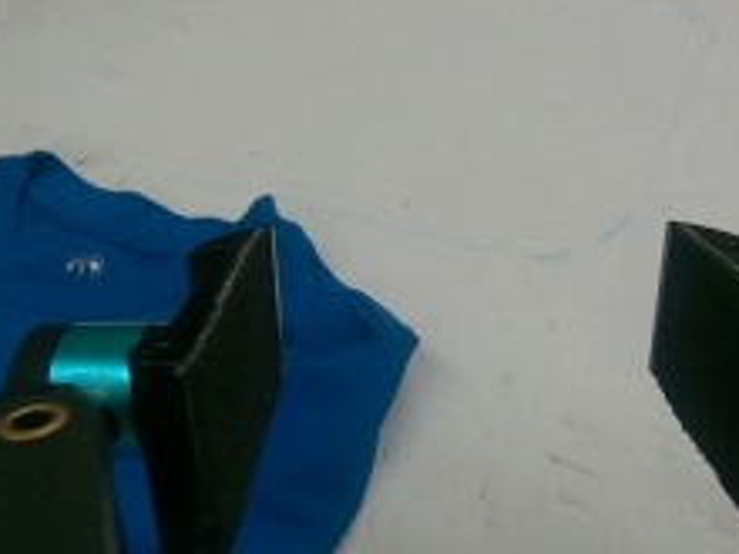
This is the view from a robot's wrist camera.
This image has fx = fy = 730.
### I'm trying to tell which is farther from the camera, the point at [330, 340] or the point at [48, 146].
the point at [48, 146]

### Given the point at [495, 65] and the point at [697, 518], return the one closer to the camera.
the point at [697, 518]

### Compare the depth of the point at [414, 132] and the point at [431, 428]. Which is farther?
the point at [414, 132]

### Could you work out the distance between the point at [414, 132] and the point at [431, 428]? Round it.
14 cm

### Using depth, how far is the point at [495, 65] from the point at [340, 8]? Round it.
11 cm

